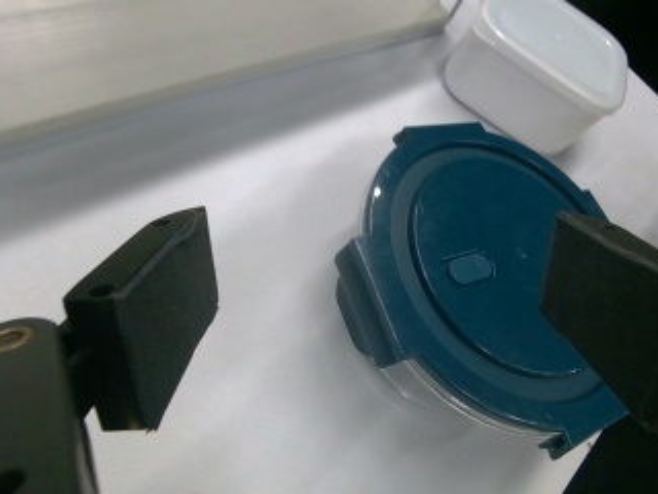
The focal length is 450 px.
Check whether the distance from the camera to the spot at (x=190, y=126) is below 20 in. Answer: yes
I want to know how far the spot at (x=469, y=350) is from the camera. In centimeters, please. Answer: about 16.7 cm
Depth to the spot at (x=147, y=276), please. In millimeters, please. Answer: about 78 mm
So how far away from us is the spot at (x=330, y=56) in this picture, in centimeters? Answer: about 31.8 cm
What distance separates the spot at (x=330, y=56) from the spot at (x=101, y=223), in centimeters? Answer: about 19.5 cm
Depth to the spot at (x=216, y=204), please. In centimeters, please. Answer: about 23.9 cm
